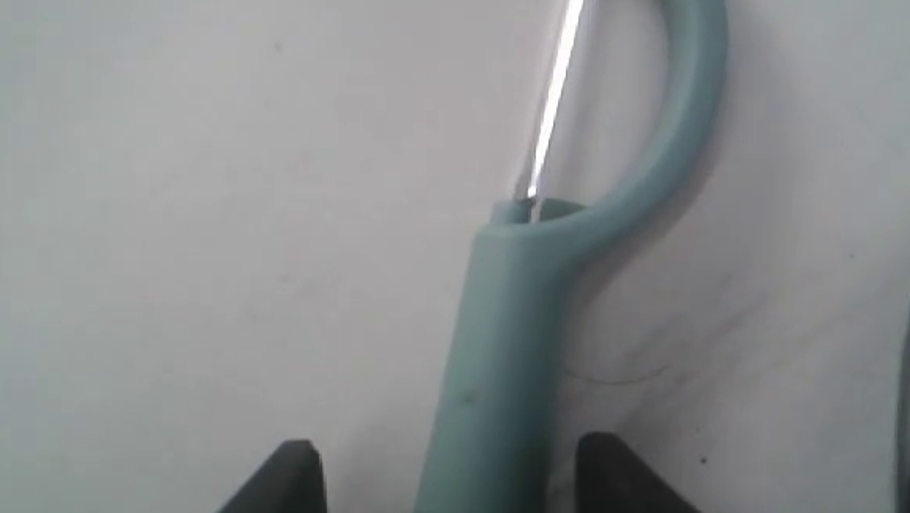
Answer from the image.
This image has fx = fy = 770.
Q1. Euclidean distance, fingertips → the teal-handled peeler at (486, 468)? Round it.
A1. 1 centimetre

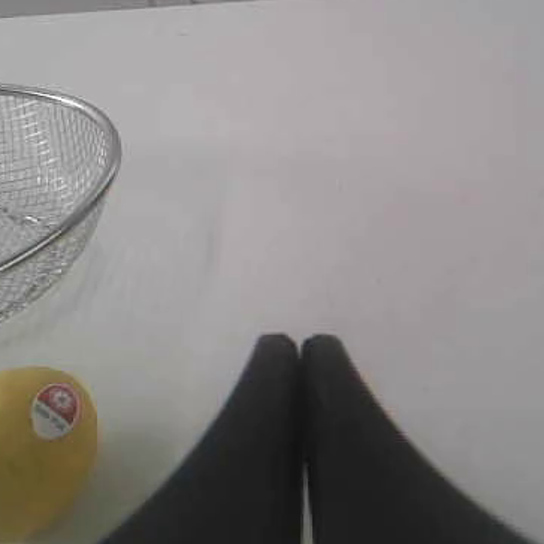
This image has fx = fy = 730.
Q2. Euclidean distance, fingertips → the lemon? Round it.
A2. 17 centimetres

